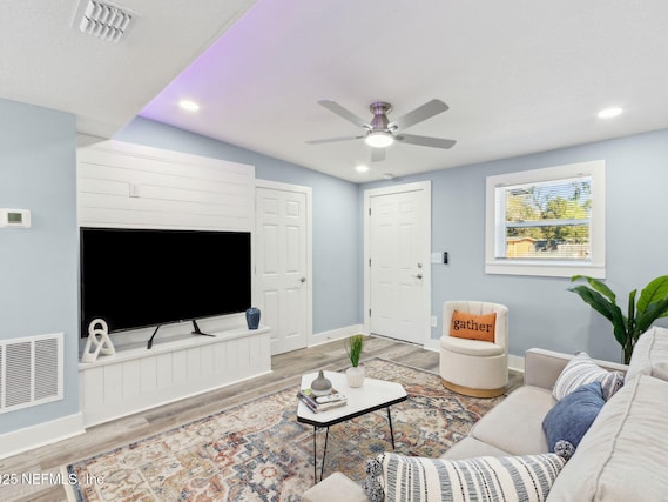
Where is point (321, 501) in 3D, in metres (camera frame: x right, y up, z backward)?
(-0.03, -0.69, -0.99)

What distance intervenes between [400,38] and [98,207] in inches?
111

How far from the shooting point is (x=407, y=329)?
494 centimetres

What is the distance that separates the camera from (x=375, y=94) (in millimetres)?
2544

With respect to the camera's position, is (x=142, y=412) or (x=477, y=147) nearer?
(x=142, y=412)

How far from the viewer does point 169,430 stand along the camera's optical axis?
266cm

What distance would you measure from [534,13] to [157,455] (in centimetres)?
328

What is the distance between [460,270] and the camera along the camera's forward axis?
14.4 feet

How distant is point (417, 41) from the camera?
1933 mm

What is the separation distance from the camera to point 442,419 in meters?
2.72

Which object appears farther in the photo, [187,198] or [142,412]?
[187,198]

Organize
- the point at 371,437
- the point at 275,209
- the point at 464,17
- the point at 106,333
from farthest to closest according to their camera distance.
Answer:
the point at 275,209, the point at 106,333, the point at 371,437, the point at 464,17

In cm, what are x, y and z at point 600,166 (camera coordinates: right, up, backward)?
(256, 81, -330)

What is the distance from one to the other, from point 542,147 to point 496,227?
3.19ft

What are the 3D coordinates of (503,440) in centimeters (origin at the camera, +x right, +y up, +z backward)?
(80, -89, -165)

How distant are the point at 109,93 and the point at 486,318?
11.4 ft

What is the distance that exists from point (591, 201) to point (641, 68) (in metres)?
1.65

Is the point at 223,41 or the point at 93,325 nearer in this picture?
the point at 223,41

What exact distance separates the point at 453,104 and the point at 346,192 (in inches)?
112

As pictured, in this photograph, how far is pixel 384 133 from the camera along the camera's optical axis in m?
2.58

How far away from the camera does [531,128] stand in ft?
10.0

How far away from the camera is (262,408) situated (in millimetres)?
2970

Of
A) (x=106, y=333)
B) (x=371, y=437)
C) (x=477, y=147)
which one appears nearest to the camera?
(x=371, y=437)
